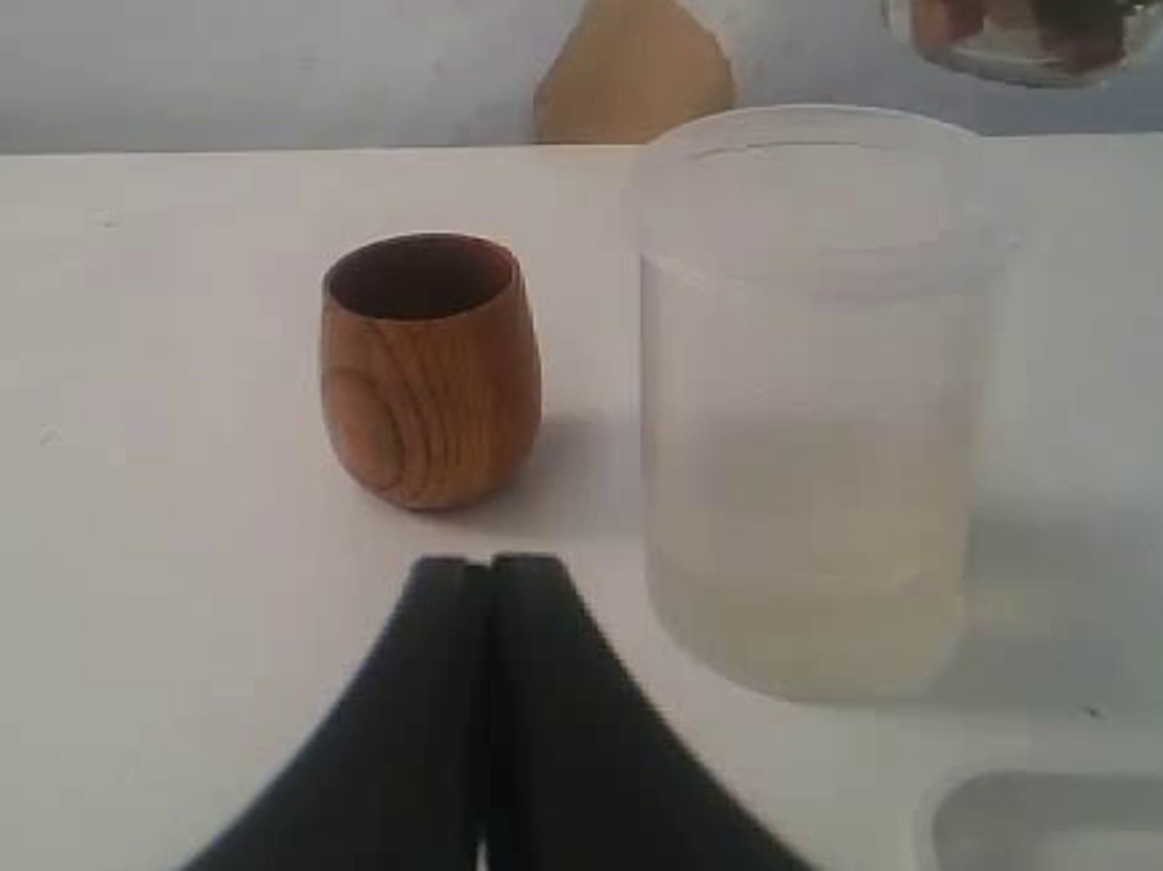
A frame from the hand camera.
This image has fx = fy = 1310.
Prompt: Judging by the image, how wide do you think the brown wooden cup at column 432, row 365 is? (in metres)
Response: 0.071 m.

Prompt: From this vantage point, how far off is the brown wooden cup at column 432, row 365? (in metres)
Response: 0.404 m.

